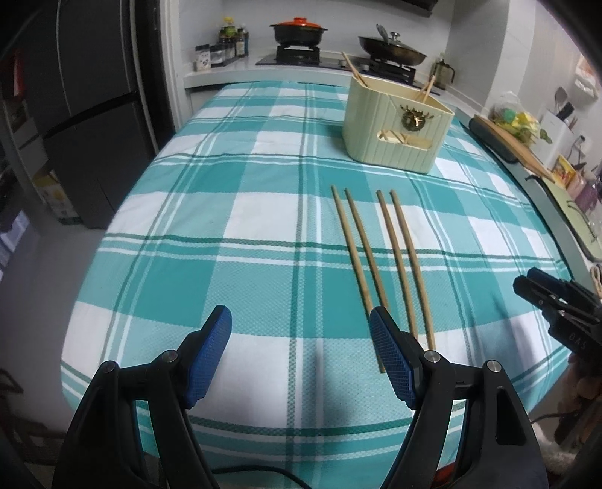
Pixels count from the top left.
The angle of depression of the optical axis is 52°.
